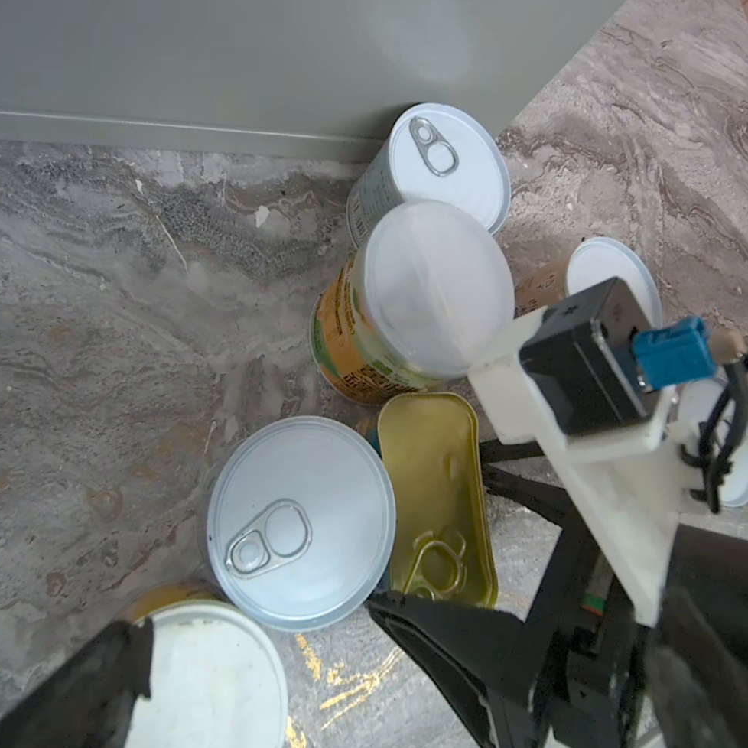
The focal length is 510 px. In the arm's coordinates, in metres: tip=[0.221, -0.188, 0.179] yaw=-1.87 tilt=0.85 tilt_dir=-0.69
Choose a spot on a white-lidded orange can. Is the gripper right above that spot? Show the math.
White-lidded orange can: at (212, 687)
Spot straight below the gripper: (266, 584)
Error right in the image ≈ -0.018 m
Error up in the image ≈ -0.026 m
Image right, in the arm's axes = (cos(yaw), sin(yaw)) = (cos(-1.87), sin(-1.87)) = (-0.295, -0.956)
Image up, in the arm's axes = (-sin(yaw), cos(yaw)) = (0.956, -0.295)
Move = error right × image right + error up × image up = -0.018 × (-0.295, -0.956) + (-0.026) × (0.956, -0.295) = (-0.020, 0.025) m
Target = tip + move = (0.221, -0.188) + (-0.020, 0.025) = (0.201, -0.163) m
Length of the move = √((-0.020)² + 0.025²) = 0.032 m
Lined up (within 0.02 m)? 0.032 ≥ 0.02, so no
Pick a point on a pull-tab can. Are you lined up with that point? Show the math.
Pull-tab can: at (300, 519)
Spot straight below the gripper: (266, 584)
Error right in the image ≈ 0.012 m
Error up in the image ≈ 0.022 m
Image right, in the arm's axes = (cos(yaw), sin(yaw)) = (cos(-1.87), sin(-1.87)) = (-0.295, -0.956)
Image up, in the arm's axes = (-sin(yaw), cos(yaw)) = (0.956, -0.295)
Move = error right × image right + error up × image up = 0.012 × (-0.295, -0.956) + 0.022 × (0.956, -0.295) = (0.017, -0.018) m
Target = tip + move = (0.221, -0.188) + (0.017, -0.018) = (0.238, -0.206) m
Length of the move = √(0.017² + (-0.018)²) = 0.025 m
Lined up (within 0.02 m)? 0.025 ≥ 0.02, so no
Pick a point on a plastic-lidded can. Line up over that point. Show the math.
Plastic-lidded can: at (435, 294)
Spot straight below the gripper: (266, 584)
Error right in the image ≈ 0.059 m
Error up in the image ≈ 0.107 m
Image right, in the arm's axes = (cos(yaw), sin(yaw)) = (cos(-1.87), sin(-1.87)) = (-0.295, -0.956)
Image up, in the arm's axes = (-sin(yaw), cos(yaw)) = (0.956, -0.295)
Move = error right × image right + error up × image up = 0.059 × (-0.295, -0.956) + 0.107 × (0.956, -0.295) = (0.085, -0.088) m
Target = tip + move = (0.221, -0.188) + (0.085, -0.088) = (0.306, -0.276) m
Length of the move = √(0.085² + (-0.088)²) = 0.122 m
Lined up already (within 0.02 m)? 0.122 ≥ 0.02, so no
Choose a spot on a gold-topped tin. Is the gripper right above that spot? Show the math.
Gold-topped tin: at (435, 496)
Spot straight below the gripper: (266, 584)
Error right in the image ≈ 0.080 m
Error up in the image ≈ 0.031 m
Image right, in the arm's axes = (cos(yaw), sin(yaw)) = (cos(-1.87), sin(-1.87)) = (-0.295, -0.956)
Image up, in the arm's axes = (-sin(yaw), cos(yaw)) = (0.956, -0.295)
Move = error right × image right + error up × image up = 0.080 × (-0.295, -0.956) + 0.031 × (0.956, -0.295) = (0.006, -0.086) m
Target = tip + move = (0.221, -0.188) + (0.006, -0.086) = (0.227, -0.274) m
Length of the move = √(0.006² + (-0.086)²) = 0.086 m
Lined up (within 0.02 m)? 0.086 ≥ 0.02, so no
